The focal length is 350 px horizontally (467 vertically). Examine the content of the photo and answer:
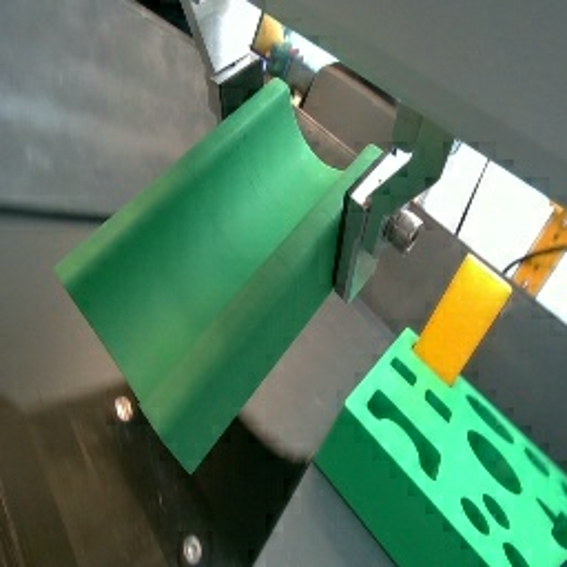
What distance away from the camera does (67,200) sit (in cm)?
32.6

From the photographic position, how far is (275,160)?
13.9cm

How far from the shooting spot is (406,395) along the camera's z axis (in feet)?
1.039

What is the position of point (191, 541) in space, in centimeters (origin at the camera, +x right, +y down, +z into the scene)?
(-4.4, 10.0, 17.6)

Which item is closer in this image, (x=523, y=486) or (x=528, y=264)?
(x=523, y=486)

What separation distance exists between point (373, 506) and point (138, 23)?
469 millimetres

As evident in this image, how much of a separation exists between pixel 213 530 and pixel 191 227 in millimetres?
137

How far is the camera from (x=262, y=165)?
0.136 meters

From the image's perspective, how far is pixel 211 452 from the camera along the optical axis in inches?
7.76

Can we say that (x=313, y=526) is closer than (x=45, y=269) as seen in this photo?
Yes

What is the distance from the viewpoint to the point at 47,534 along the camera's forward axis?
143mm

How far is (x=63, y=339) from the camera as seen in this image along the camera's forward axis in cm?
23.5

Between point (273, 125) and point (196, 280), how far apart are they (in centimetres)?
5.8

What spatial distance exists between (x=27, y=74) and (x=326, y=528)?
386 mm

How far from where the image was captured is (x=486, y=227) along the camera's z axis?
1.408m

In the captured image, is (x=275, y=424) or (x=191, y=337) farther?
(x=275, y=424)

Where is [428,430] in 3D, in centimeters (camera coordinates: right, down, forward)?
(12.9, 9.4, 29.2)

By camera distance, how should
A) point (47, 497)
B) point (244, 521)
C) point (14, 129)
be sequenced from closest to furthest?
1. point (47, 497)
2. point (244, 521)
3. point (14, 129)

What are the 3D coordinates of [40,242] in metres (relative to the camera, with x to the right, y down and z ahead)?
(-0.200, -0.026, 0.290)

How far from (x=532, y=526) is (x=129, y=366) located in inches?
12.70

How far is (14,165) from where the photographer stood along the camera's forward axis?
11.65 inches

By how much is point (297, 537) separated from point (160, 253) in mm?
179

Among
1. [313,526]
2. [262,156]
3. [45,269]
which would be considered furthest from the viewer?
[45,269]
